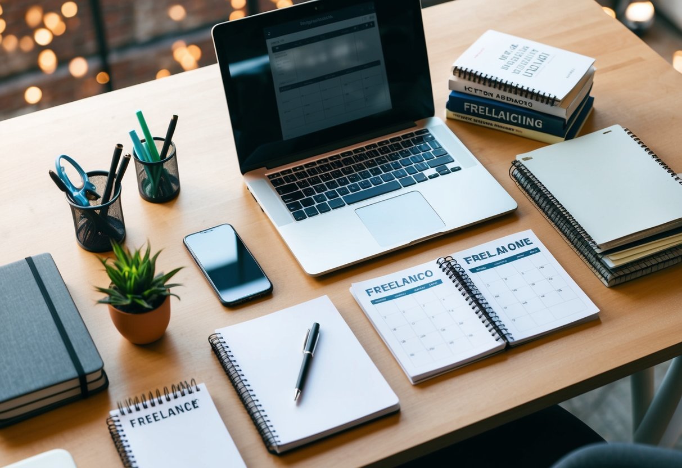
The estimated length of the spiral notebook at (471, 304) is 28 centimeters.
As for the stacked notebook pile at (522, 87) and the spiral binding coil at (245, 392), the farther away is the stacked notebook pile.
The picture puts the spiral notebook at (471, 304) at a depth of 164 centimeters.
Seen from the camera, the white spiral notebook at (278, 372) lies at a depth of 156 centimeters.
Going by longest dimension, the larger of the laptop keyboard at (361, 174) and the stacked notebook pile at (522, 87) is the laptop keyboard.
Side to side, the width of the spiral binding coil at (245, 392) is about 2 centimeters.
